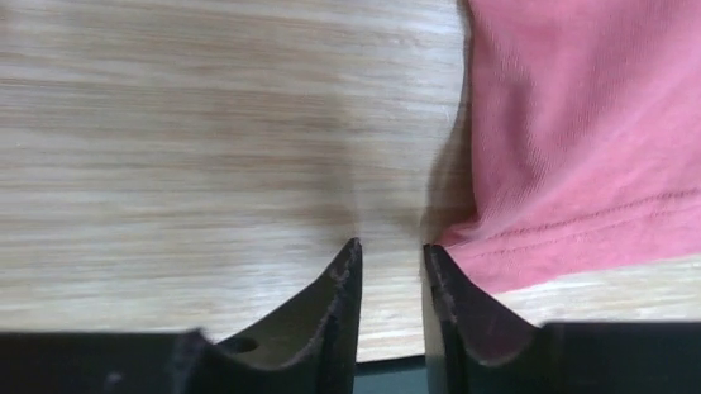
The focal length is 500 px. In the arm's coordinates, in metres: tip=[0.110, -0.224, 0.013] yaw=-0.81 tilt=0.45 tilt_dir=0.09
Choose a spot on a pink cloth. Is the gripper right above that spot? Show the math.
Pink cloth: at (642, 14)
Spot straight below the gripper: (389, 244)
Gap right in the picture ≈ 0.073 m
Gap up in the picture ≈ 0.066 m
Picture right, in the arm's axes = (cos(yaw), sin(yaw)) = (cos(-0.81), sin(-0.81)) = (0.689, -0.724)
Picture up, in the arm's axes = (-sin(yaw), cos(yaw)) = (0.724, 0.689)
Move = gap right * picture right + gap up * picture up = 0.073 * (0.689, -0.724) + 0.066 * (0.724, 0.689) = (0.098, -0.007) m
Target = tip + move = (0.110, -0.224) + (0.098, -0.007) = (0.208, -0.231) m
Distance to move = sqrt(0.098^2 + (-0.007)^2) = 0.098 m
Lined up (within 0.02 m)? 0.098 >= 0.02, so no
